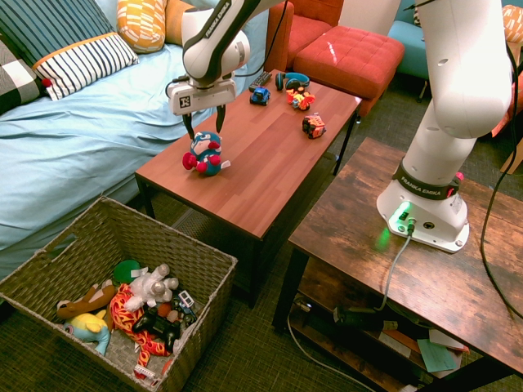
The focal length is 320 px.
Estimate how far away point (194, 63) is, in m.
0.688
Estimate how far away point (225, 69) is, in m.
0.726
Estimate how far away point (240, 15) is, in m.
0.605
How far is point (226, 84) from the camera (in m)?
0.896
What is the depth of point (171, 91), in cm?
83.9
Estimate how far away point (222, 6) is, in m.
0.609
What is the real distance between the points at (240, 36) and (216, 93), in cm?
19.3
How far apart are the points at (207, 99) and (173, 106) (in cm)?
10.0
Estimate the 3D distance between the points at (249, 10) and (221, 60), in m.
0.125
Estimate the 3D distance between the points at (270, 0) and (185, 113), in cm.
39.6
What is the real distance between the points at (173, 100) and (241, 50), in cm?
22.5
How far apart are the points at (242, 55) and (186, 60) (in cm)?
13.6
